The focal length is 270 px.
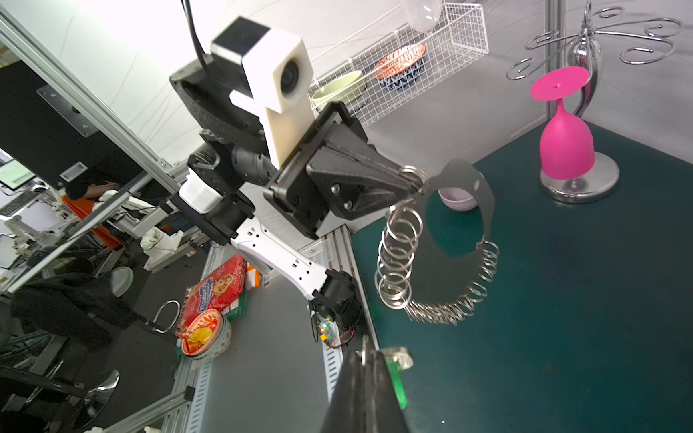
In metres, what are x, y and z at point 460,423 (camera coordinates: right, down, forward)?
(0.186, 0.314, 0.432)

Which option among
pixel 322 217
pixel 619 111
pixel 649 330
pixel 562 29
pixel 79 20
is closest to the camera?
pixel 322 217

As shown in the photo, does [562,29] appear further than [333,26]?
Yes

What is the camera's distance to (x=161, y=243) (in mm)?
1399

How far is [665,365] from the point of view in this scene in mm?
364

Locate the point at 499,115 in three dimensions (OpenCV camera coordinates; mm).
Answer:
(474, -290, 806)

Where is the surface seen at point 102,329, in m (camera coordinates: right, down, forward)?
(-1.427, 0.618, 1.670)

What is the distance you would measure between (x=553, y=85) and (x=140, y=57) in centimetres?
80.0

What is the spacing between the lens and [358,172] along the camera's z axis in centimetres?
19.2

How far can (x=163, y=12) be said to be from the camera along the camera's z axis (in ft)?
1.80

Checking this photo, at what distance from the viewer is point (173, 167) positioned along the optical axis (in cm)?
70.1

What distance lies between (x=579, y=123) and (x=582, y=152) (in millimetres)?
50

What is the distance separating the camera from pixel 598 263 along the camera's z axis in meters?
0.49

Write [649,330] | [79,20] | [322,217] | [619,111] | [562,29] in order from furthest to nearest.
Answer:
[562,29] → [619,111] → [79,20] → [649,330] → [322,217]

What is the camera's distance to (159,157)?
0.69 meters

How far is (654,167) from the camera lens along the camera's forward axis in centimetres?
55.5

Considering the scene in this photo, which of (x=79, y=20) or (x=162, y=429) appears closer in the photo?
(x=79, y=20)

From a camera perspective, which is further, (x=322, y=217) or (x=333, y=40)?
(x=333, y=40)

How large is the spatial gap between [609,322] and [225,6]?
89.8 centimetres

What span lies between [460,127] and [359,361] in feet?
2.76

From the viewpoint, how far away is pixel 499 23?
0.68 meters

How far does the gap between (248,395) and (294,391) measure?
0.13 m

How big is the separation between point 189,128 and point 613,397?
3.050 ft
